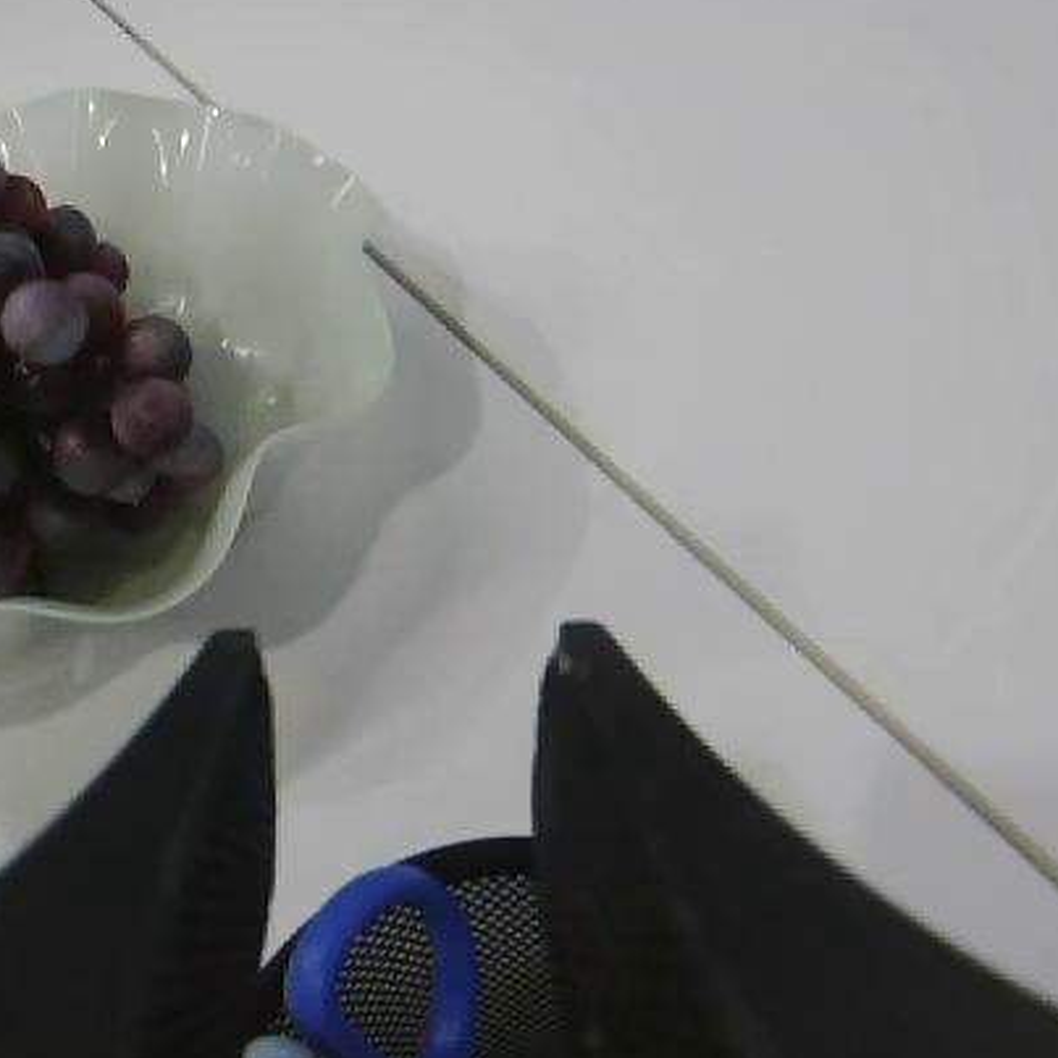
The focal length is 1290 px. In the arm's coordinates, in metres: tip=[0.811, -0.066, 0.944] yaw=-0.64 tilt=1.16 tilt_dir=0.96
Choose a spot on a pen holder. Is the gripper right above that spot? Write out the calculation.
Pen holder: at (489, 851)
Spot straight below the gripper: (427, 937)
Error right in the image ~ 0.009 m
Error up in the image ~ 0.009 m
Image right, in the arm's axes = (cos(yaw), sin(yaw)) = (cos(-0.64), sin(-0.64)) = (0.802, -0.597)
Image up, in the arm's axes = (-sin(yaw), cos(yaw)) = (0.597, 0.802)
Move = error right * image right + error up * image up = 0.009 * (0.802, -0.597) + 0.009 * (0.597, 0.802) = (0.013, 0.002) m
New position = tip + move = (0.811, -0.066) + (0.013, 0.002) = (0.824, -0.064) m
Distance to move = sqrt(0.013**2 + 0.002**2) = 0.013 m
Lined up (within 0.02 m)? 0.013 < 0.02, so yes
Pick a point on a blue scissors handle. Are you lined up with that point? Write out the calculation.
Blue scissors handle: at (379, 886)
Spot straight below the gripper: (427, 937)
Error right in the image ~ -0.006 m
Error up in the image ~ 0.004 m
Image right, in the arm's axes = (cos(yaw), sin(yaw)) = (cos(-0.64), sin(-0.64)) = (0.802, -0.597)
Image up, in the arm's axes = (-sin(yaw), cos(yaw)) = (0.597, 0.802)
Move = error right * image right + error up * image up = -0.006 * (0.802, -0.597) + 0.004 * (0.597, 0.802) = (-0.002, 0.007) m
New position = tip + move = (0.811, -0.066) + (-0.002, 0.007) = (0.809, -0.059) m
Distance to move = sqrt((-0.002)**2 + 0.007**2) = 0.007 m
Lined up (within 0.02 m)? 0.007 < 0.02, so yes
